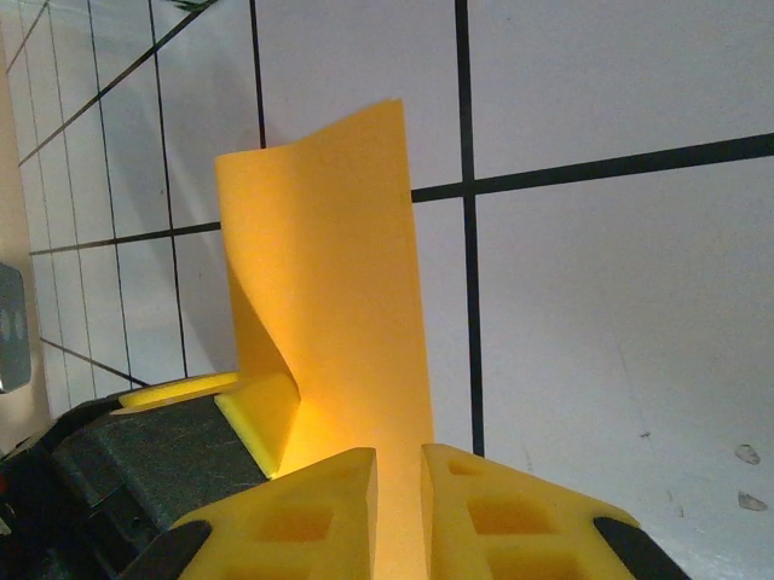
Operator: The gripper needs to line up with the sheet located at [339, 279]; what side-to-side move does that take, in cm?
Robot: 1.9 cm left.
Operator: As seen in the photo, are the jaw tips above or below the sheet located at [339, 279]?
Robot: Below.
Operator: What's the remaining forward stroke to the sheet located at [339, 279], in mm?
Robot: 88 mm.
